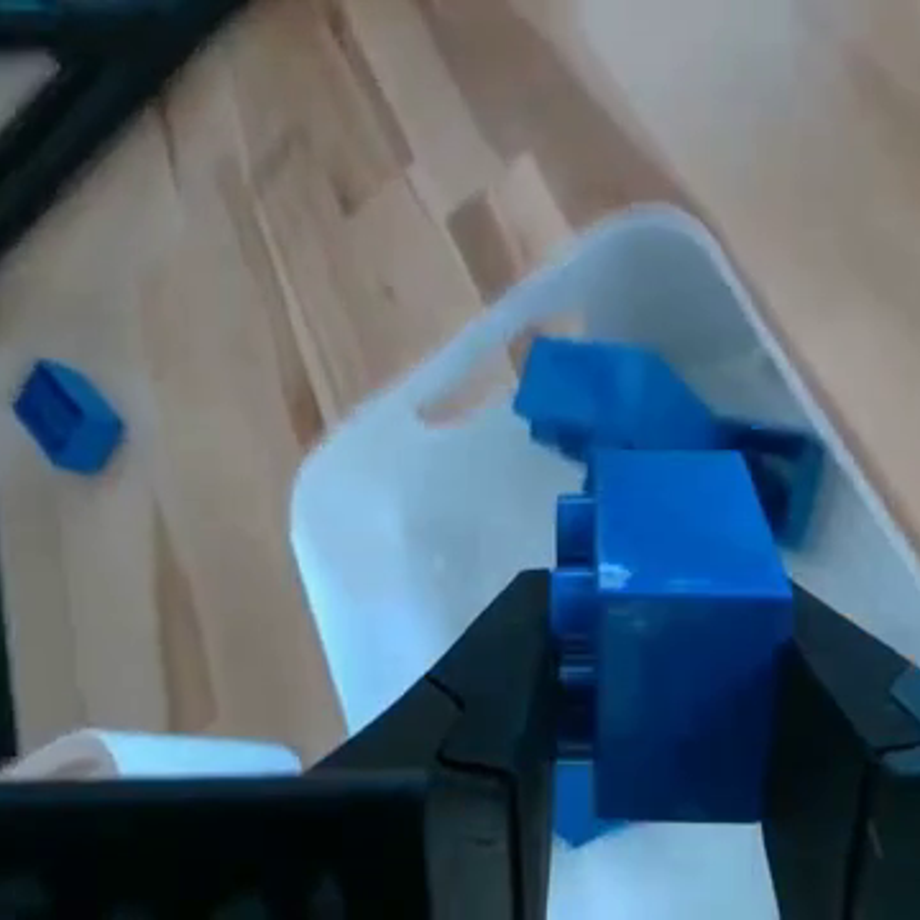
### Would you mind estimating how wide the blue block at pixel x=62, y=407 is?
38 mm.

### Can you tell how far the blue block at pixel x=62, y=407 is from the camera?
412 mm.

